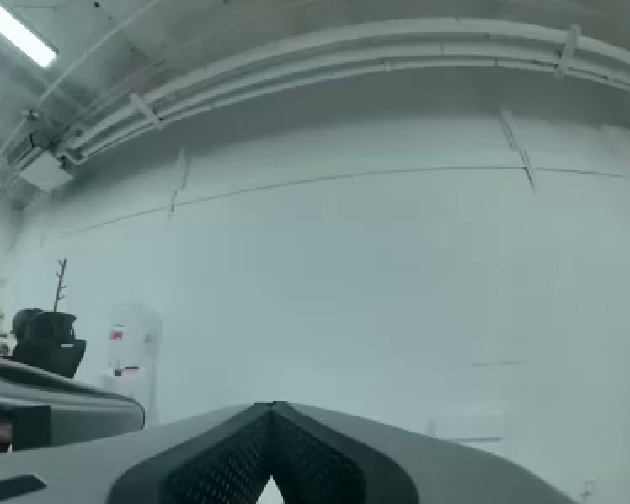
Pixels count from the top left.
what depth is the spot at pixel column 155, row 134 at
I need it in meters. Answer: Close to 2.045 m.
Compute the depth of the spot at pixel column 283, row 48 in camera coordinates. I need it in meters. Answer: The camera is 1.208 m from the spot at pixel column 283, row 48.
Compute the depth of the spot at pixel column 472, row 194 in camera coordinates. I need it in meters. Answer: Looks like 1.275 m.
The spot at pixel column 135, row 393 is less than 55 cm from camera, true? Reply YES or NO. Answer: NO
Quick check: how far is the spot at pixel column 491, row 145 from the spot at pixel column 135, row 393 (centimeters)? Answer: Estimated: 255.0 cm.
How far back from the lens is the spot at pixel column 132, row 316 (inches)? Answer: About 49.3 in from the camera.
